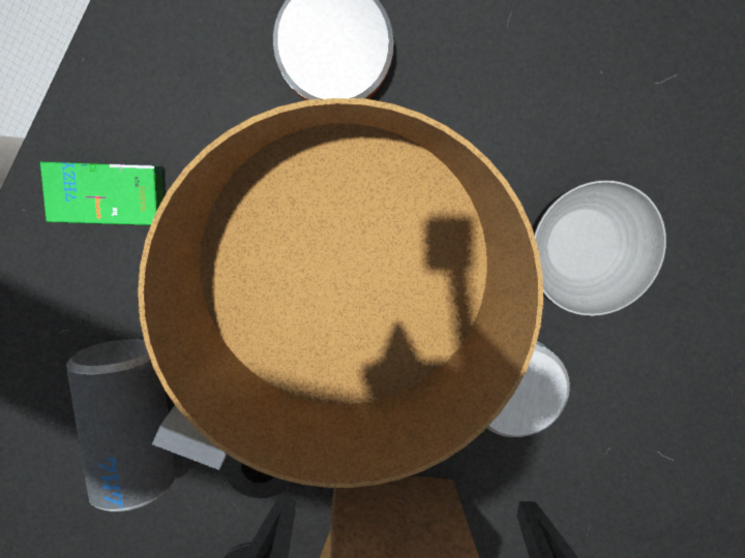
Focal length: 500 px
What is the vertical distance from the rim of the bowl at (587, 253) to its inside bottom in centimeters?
2.9
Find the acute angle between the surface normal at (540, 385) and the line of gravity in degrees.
0
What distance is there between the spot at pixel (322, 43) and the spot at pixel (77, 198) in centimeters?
21.8
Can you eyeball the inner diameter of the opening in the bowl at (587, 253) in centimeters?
10.6
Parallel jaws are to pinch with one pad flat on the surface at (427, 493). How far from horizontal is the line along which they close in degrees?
0
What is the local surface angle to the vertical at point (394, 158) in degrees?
90
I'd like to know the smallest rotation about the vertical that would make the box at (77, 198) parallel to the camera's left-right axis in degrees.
2
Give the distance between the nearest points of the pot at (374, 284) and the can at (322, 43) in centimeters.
0.6
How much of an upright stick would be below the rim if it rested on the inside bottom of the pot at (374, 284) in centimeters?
11.2
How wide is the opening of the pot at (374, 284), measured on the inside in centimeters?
24.4
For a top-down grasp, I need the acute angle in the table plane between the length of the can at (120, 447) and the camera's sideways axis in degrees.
89
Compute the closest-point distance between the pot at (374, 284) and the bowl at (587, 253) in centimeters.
2.5
